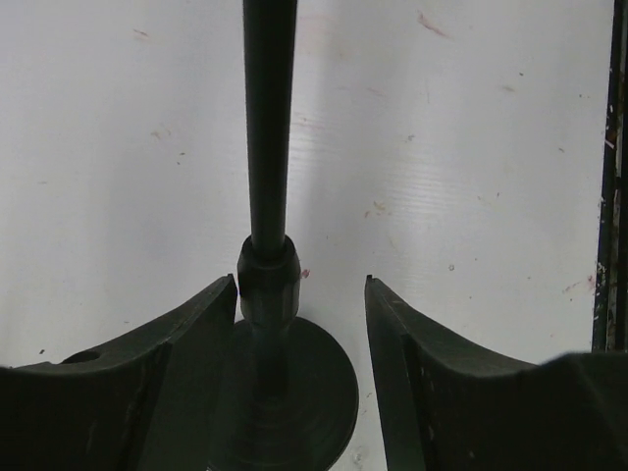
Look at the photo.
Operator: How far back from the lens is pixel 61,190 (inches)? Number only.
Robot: 11.3
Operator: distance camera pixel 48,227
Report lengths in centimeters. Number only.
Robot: 28.3
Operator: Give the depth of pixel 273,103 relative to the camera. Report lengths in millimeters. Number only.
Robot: 95
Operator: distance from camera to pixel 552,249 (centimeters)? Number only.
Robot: 30.2
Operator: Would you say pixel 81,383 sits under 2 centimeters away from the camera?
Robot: No
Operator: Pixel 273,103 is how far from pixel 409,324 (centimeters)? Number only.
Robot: 6.5
